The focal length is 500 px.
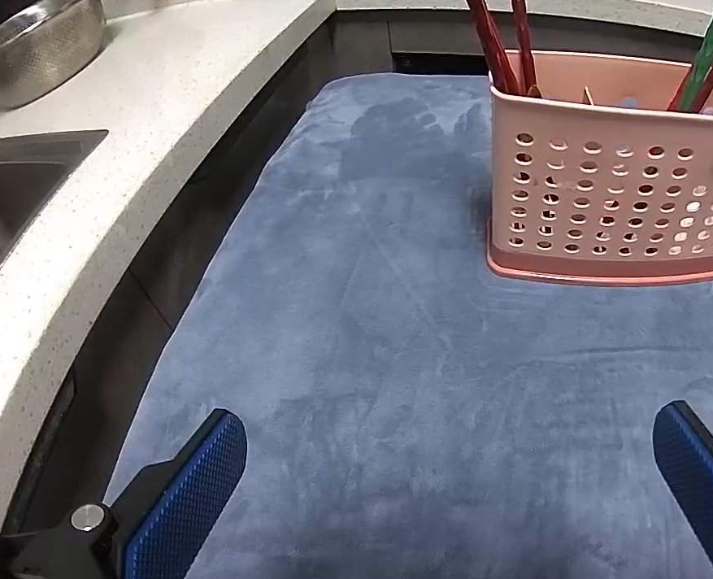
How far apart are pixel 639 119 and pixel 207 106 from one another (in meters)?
0.391

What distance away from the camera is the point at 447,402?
299 mm

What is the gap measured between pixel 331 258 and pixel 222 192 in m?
0.198

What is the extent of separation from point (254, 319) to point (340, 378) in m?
0.084

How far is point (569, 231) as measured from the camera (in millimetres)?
298

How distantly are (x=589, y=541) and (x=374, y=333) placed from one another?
192 millimetres

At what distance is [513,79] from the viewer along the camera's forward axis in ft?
0.889

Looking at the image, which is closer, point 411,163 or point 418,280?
point 418,280

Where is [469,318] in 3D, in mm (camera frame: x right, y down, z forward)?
(76, 20, 332)

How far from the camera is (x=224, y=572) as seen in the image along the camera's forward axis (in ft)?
0.848

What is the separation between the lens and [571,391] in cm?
28.5

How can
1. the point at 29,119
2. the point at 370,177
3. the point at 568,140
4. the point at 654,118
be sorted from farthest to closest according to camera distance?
the point at 29,119
the point at 370,177
the point at 568,140
the point at 654,118

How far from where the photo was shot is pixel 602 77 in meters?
0.266

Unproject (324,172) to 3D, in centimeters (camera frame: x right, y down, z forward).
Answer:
(-3.1, -10.6, 45.1)

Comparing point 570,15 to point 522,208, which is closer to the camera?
point 522,208

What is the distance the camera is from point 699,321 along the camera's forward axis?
0.289m

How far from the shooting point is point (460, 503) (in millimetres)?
260

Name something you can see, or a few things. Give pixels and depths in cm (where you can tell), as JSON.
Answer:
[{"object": "pink perforated utensil holder", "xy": [623, 189], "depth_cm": 25.8}, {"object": "white counter", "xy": [160, 124], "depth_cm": 45.1}, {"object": "metal colander", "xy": [38, 43]}, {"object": "blue cloth", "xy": [445, 385], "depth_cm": 30.6}]
